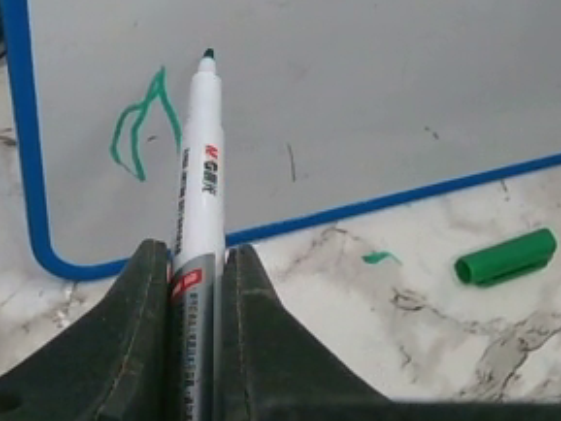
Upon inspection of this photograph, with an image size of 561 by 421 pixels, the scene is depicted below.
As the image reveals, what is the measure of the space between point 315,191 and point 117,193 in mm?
74

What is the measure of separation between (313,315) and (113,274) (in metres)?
0.072

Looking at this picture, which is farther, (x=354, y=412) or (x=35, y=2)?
(x=35, y=2)

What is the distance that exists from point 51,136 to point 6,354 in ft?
0.246

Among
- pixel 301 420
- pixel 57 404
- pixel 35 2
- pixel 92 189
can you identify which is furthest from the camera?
pixel 92 189

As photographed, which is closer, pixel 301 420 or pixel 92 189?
pixel 301 420

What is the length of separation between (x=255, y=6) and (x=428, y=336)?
141mm

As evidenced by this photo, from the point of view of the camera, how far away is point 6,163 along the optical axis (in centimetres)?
25.5

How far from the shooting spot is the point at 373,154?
0.894 feet

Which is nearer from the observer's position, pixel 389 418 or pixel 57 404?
pixel 389 418

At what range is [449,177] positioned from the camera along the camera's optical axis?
0.990 ft

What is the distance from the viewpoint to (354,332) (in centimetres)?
27.6

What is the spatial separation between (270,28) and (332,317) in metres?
0.110

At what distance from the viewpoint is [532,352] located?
29.6 cm

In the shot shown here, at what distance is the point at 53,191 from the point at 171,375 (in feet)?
0.479

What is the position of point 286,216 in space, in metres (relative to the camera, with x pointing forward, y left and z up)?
(0.274, -0.002, -0.002)

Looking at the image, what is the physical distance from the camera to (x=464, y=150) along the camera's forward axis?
0.295m

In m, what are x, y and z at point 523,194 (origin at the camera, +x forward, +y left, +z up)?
(0.321, -0.100, 0.007)

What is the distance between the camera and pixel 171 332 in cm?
10.5

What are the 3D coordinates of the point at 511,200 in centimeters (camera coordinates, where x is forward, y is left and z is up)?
(31.8, -9.4, 0.4)

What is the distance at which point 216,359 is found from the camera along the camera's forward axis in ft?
0.298

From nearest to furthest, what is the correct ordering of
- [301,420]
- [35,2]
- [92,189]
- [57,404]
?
[301,420]
[57,404]
[35,2]
[92,189]

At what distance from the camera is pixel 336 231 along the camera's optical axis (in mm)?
287
